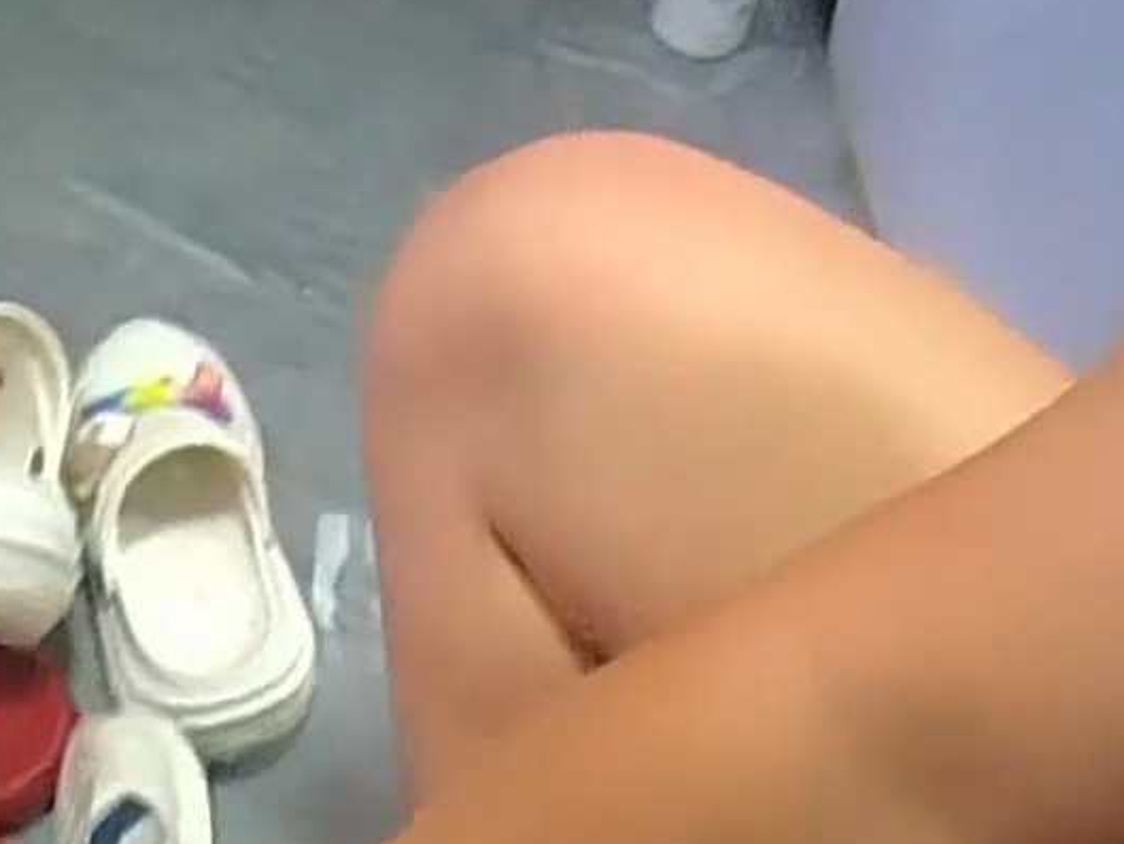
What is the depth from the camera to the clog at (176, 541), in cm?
81.3
